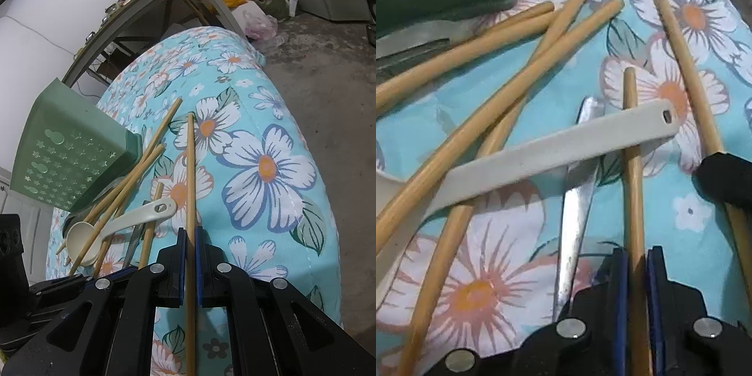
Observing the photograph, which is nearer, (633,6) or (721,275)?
(721,275)

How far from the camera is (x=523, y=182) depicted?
121mm

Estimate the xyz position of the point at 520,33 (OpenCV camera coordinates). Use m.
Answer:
(-0.019, -0.060, 0.130)

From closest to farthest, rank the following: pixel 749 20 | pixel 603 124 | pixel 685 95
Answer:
1. pixel 603 124
2. pixel 685 95
3. pixel 749 20

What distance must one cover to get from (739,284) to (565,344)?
0.299 feet

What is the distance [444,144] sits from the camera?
0.351ft

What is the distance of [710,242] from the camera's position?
12.9cm

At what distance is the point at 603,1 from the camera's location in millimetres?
154

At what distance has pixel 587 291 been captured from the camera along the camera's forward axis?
96mm

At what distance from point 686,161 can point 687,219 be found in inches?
0.97

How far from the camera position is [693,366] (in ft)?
0.221

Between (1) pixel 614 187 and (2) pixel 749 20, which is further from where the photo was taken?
(2) pixel 749 20

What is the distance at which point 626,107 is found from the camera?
0.451 feet

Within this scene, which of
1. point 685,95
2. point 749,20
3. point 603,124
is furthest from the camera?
point 749,20

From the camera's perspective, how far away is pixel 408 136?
11.4 cm

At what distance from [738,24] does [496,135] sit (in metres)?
0.158

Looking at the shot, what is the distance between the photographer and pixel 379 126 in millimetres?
112

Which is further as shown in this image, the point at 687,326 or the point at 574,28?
the point at 574,28

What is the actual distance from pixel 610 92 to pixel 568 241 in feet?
0.207

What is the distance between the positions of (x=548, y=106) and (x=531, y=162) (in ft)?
0.099

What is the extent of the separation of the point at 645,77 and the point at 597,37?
0.092ft

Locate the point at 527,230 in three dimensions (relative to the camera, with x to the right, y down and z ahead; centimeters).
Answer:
(-1.2, 1.4, 11.6)

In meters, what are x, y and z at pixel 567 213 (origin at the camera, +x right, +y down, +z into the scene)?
(0.001, 0.009, 0.121)
